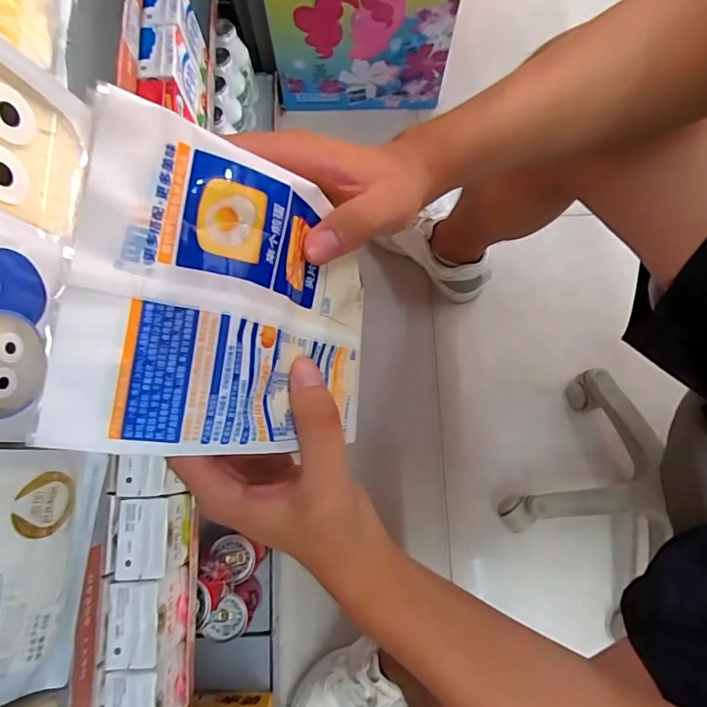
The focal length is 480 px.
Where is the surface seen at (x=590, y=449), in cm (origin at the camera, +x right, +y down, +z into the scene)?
(39.3, 16.0, 79.9)

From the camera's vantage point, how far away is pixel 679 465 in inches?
19.43

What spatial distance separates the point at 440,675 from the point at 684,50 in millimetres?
368

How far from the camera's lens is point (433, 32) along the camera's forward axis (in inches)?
31.91

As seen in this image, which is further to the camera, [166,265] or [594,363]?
[594,363]

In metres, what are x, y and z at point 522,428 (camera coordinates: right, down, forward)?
(0.292, 0.129, 0.833)

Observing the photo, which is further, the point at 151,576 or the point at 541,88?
the point at 151,576

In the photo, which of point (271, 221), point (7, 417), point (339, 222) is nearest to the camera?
point (271, 221)

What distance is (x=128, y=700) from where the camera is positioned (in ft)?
1.276

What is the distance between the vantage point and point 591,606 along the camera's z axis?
76.1cm

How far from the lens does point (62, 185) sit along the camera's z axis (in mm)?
329

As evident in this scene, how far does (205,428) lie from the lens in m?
0.177

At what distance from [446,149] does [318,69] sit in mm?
726

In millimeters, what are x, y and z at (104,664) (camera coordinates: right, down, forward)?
(-204, 254, 393)

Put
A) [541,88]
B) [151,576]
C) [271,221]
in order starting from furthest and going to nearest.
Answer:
[151,576], [541,88], [271,221]

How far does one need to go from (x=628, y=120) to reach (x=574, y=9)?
1.188 m

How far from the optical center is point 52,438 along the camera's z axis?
151 mm

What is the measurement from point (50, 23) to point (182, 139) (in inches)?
12.04

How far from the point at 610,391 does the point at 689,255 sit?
16.18 inches

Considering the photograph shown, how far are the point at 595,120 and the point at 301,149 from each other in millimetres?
188

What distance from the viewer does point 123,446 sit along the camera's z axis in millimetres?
163

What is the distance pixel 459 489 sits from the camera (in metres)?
0.840

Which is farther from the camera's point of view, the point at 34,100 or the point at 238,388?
the point at 34,100
